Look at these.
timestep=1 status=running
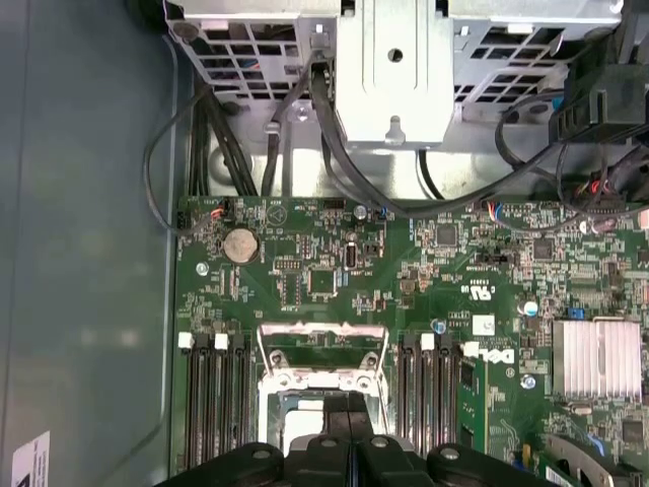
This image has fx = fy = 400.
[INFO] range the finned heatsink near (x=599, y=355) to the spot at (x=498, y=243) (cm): 8.3
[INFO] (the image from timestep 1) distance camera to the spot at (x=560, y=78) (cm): 21.5
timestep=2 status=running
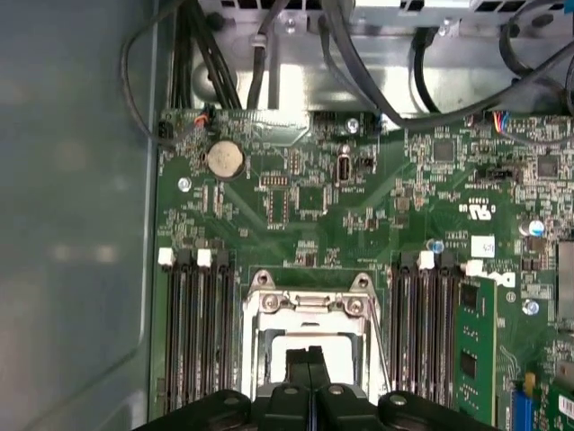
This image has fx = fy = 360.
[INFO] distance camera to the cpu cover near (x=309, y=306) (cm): 19.3
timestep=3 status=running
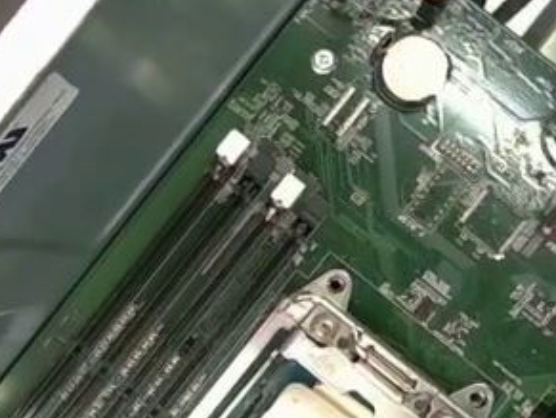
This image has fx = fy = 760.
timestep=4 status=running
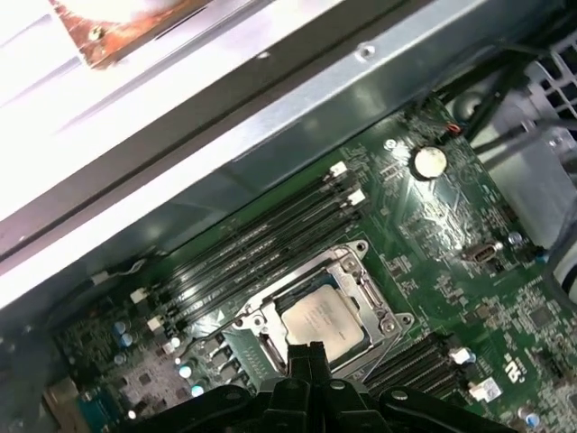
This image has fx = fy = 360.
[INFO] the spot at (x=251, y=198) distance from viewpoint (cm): 22.6
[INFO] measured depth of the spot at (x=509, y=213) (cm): 22.6
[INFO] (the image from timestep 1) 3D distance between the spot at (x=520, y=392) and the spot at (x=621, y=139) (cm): 14.6
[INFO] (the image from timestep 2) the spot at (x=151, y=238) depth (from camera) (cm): 20.1
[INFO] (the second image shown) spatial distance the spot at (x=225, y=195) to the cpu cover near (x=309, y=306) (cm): 7.7
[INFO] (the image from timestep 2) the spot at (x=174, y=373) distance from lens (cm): 19.7
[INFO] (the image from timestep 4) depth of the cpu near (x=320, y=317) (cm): 22.5
